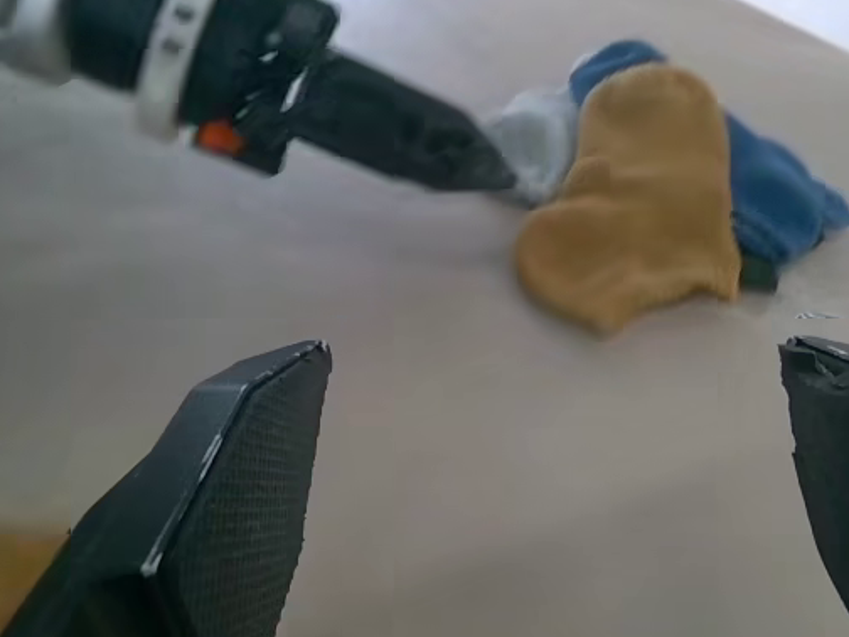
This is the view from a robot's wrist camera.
How wide is the cloth at column 634, row 236 where the fingers would close on it? -> 3.4 inches
How far does the camera sit from the cloth at column 634, row 236? -> 11.3 inches
